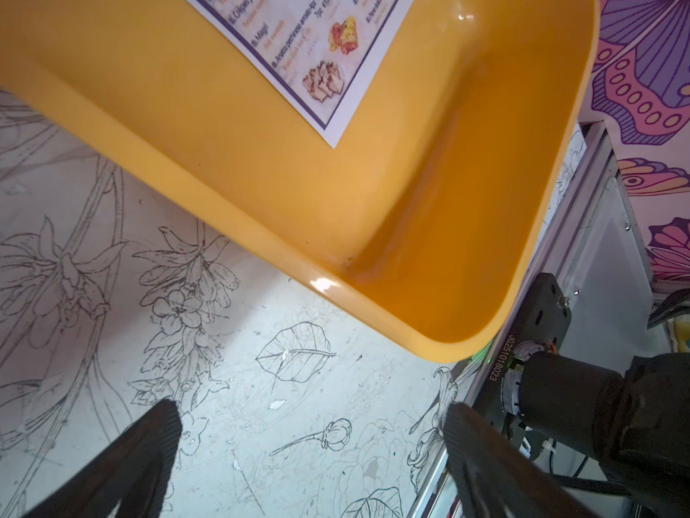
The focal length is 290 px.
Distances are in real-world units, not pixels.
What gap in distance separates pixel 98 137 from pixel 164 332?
95 mm

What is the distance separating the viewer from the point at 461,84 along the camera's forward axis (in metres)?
0.224

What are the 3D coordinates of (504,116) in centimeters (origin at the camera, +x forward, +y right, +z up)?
(19.4, 10.0, 8.4)

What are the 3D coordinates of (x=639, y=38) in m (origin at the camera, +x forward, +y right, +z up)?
(0.319, 0.291, 0.205)

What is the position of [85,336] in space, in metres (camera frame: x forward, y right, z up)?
(0.111, -0.109, -0.030)

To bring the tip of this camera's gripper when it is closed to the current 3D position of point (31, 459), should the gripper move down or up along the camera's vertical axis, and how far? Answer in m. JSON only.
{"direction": "down", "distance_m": 0.026}

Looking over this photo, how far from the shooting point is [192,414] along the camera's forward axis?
0.446 feet

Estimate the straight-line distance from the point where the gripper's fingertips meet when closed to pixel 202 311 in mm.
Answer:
77

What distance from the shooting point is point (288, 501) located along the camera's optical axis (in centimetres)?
16.7

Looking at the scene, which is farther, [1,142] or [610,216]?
[610,216]

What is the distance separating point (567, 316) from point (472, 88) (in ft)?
0.806

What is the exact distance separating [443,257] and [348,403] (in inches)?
4.08

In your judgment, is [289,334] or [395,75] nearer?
[289,334]

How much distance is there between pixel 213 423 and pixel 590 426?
25.0 cm

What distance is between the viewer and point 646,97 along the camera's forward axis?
1.148 ft

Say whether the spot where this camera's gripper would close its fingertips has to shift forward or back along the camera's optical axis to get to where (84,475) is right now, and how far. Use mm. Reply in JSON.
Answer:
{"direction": "back", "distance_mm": 35}

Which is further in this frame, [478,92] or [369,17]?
[478,92]

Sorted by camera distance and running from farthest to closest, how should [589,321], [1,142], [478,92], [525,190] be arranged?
[589,321] → [478,92] → [525,190] → [1,142]

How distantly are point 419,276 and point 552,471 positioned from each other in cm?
31.9

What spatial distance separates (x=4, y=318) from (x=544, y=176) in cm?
24.6

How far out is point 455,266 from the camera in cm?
16.3

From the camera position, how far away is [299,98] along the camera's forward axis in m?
0.156

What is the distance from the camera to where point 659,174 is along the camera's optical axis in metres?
0.399

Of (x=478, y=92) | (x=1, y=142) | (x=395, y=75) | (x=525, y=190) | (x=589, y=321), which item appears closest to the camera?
(x=1, y=142)

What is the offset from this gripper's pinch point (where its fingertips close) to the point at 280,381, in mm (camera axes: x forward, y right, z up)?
(65, -27, -15)

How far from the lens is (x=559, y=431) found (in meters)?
0.239

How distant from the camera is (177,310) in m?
0.130
